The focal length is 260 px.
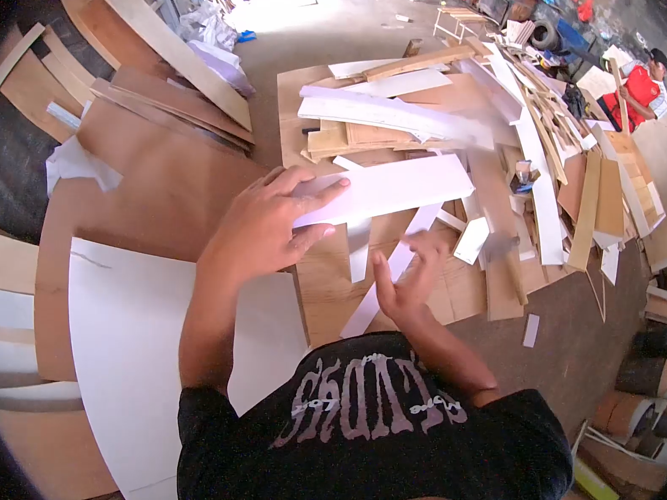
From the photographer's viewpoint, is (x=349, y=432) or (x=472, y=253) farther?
(x=472, y=253)

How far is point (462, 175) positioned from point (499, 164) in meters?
0.608

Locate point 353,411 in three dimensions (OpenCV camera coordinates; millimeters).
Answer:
(24, 227, 313)

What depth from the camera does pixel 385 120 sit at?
73.9cm

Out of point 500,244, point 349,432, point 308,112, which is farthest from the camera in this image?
point 308,112

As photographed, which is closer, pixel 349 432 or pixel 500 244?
pixel 349 432

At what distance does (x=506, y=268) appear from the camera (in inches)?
26.24

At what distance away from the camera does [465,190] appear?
32.9 cm

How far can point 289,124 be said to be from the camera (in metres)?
0.885

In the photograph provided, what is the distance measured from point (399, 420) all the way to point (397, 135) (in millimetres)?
839

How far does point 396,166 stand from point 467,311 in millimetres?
600

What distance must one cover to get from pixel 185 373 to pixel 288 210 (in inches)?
10.97

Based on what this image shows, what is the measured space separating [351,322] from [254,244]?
49.7 cm

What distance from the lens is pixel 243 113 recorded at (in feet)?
5.057

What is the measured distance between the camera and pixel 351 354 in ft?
1.601

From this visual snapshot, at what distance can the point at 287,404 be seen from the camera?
0.360 meters

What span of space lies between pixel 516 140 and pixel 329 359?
971mm

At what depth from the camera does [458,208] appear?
2.594 feet

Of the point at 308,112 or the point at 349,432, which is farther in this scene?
the point at 308,112

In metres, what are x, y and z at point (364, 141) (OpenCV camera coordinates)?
(0.102, -0.366, 0.816)

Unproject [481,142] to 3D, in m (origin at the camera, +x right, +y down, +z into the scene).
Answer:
(0.515, -0.377, 0.745)

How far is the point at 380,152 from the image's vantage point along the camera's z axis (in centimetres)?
85.2

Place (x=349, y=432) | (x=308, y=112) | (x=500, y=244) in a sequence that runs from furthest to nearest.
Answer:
(x=308, y=112) → (x=500, y=244) → (x=349, y=432)
